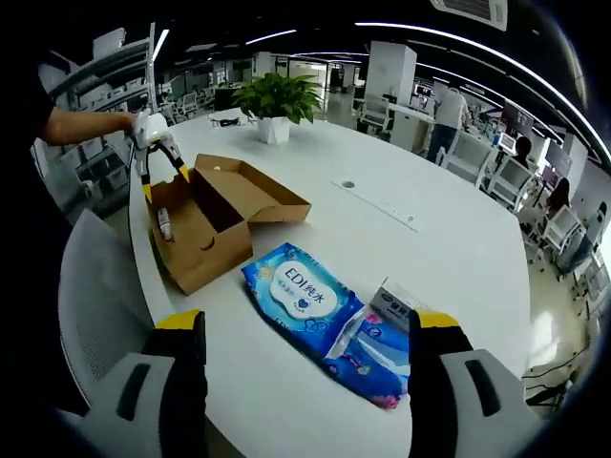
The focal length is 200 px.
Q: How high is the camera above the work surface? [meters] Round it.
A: 0.31
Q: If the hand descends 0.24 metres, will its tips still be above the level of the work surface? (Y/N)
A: N
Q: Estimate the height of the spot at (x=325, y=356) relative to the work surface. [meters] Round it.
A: 0.03
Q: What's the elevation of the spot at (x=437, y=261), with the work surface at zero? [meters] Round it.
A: 0.00
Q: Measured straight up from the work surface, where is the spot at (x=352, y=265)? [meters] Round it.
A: 0.00
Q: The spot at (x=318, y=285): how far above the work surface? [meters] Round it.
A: 0.04
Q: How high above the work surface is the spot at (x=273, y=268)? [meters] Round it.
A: 0.03
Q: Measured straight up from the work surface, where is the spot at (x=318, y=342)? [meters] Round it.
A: 0.03
